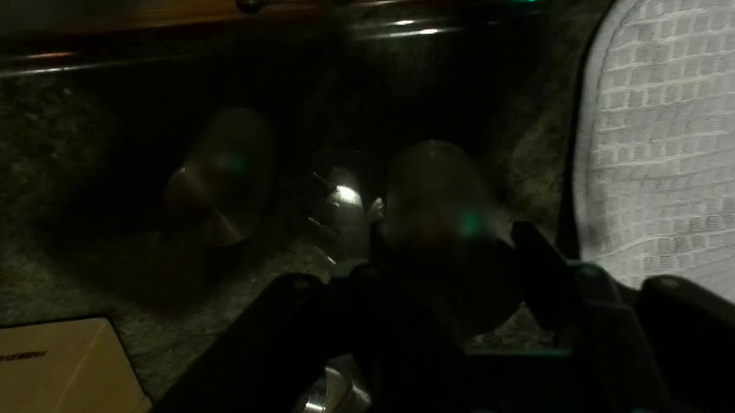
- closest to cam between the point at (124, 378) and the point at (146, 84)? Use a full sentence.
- Comparing how far the point at (124, 378) and the point at (146, 84) are from the camera, the nearer is the point at (146, 84).
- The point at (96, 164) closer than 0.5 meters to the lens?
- yep
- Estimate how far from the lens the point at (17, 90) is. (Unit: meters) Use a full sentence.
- Along the camera's viewing axis, the point at (17, 90) is 0.266 meters out.
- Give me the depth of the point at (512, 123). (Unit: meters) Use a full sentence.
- Seen from the camera, the point at (512, 123) lies at a depth of 0.301 meters.
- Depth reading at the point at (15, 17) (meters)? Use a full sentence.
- The camera is separated from the point at (15, 17) by 0.265 meters.
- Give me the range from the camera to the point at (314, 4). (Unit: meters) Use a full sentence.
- From the lens, the point at (314, 4) is about 0.265 meters away.
